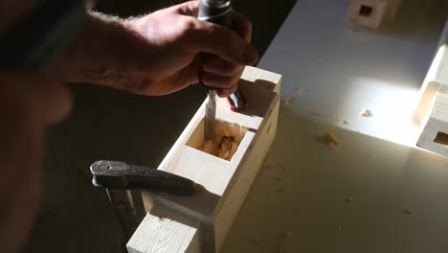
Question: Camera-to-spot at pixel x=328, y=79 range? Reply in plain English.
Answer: The depth of the spot at pixel x=328, y=79 is 1.069 m.

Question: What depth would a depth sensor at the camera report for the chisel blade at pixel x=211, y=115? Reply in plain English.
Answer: The photo places the chisel blade at pixel x=211, y=115 at a depth of 0.846 m.

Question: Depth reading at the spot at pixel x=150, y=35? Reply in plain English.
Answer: Seen from the camera, the spot at pixel x=150, y=35 lies at a depth of 0.833 m.

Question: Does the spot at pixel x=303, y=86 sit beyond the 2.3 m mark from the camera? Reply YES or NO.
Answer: NO

